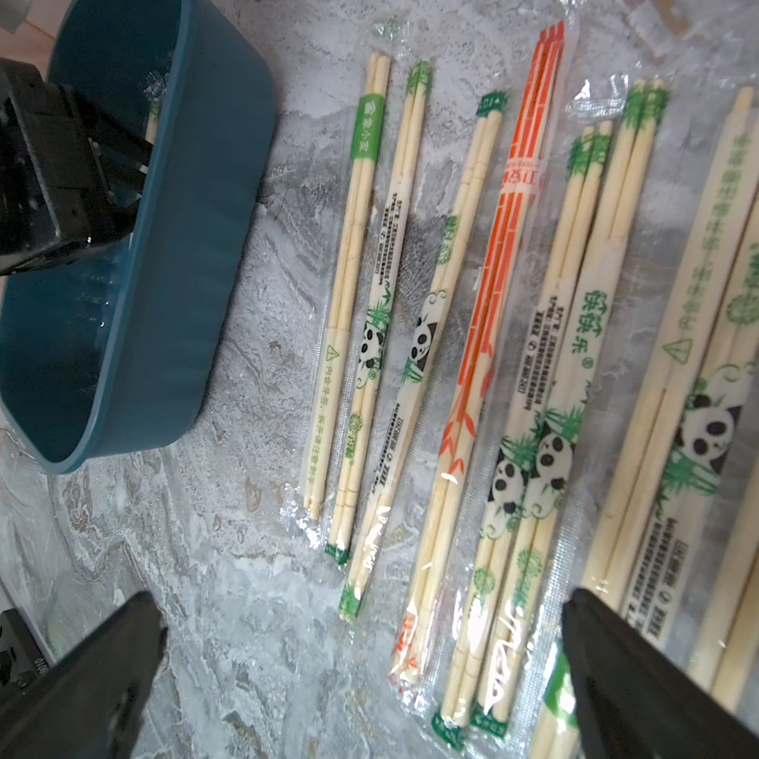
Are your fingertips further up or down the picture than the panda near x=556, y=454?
down

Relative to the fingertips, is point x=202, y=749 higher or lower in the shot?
lower

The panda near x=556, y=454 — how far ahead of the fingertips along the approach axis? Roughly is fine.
5 centimetres

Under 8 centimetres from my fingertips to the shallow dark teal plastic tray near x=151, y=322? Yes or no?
no

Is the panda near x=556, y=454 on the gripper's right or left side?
right

